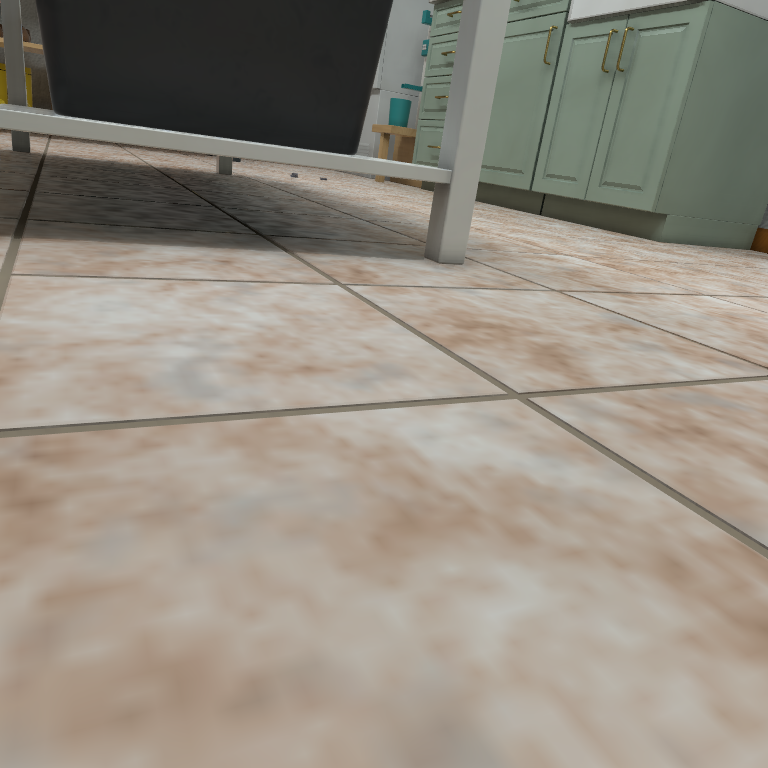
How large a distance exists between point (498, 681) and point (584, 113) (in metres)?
2.323

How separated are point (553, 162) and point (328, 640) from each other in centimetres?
238.5

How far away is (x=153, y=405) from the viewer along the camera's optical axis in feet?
1.114

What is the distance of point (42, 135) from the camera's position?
128.57 inches

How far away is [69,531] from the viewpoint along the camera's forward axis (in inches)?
8.99

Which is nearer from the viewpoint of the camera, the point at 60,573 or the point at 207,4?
the point at 60,573

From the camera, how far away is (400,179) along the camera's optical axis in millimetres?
3559

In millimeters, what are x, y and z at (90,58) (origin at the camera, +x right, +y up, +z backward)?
(-373, 414, -764)

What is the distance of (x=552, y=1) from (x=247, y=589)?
2633 mm

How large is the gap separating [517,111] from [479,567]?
2563mm

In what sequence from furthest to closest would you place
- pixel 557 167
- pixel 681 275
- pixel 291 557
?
pixel 557 167 > pixel 681 275 > pixel 291 557

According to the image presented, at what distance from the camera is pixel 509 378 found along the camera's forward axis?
46.7 centimetres

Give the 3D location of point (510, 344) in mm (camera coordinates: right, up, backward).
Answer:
(118, 37, -560)

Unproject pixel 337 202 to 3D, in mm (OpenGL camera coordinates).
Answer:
(-137, 534, -1767)

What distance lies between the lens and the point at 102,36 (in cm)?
75.8

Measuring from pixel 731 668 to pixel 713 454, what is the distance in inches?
7.95

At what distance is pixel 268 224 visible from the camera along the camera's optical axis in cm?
111.6

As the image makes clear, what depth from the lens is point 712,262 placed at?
1.575m

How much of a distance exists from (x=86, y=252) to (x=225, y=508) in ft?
1.801

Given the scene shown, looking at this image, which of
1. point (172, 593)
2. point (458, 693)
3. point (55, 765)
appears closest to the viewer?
point (55, 765)

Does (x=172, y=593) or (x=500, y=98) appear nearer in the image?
(x=172, y=593)

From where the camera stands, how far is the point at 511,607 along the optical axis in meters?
0.222

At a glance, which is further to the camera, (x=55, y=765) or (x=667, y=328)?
(x=667, y=328)
